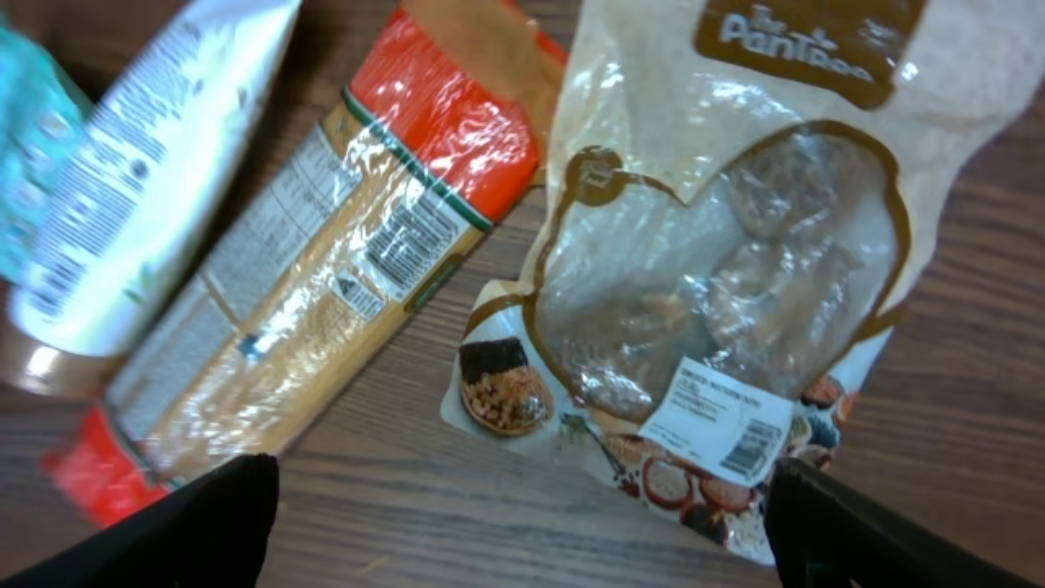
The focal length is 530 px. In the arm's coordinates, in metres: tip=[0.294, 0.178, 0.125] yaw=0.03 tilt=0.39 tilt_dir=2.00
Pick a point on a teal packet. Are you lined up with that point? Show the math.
Teal packet: pixel (44, 105)
Spot straight below the gripper: (563, 362)
Error right in the picture ≈ -0.235 m
Error up in the picture ≈ 0.107 m
Picture right, in the arm's axes = (cos(yaw), sin(yaw)) = (cos(0.03), sin(0.03)) = (1.000, 0.030)
Picture up, in the arm's axes = (-sin(yaw), cos(yaw)) = (-0.030, 1.000)
Move = error right * picture right + error up * picture up = -0.235 * (1.000, 0.030) + 0.107 * (-0.030, 1.000) = (-0.238, 0.100) m
New position = tip + move = (0.294, 0.178) + (-0.238, 0.100) = (0.056, 0.278) m
Distance to move = sqrt((-0.238)^2 + 0.100^2) = 0.258 m
Lined up (within 0.02 m)? 0.258 >= 0.02, so no
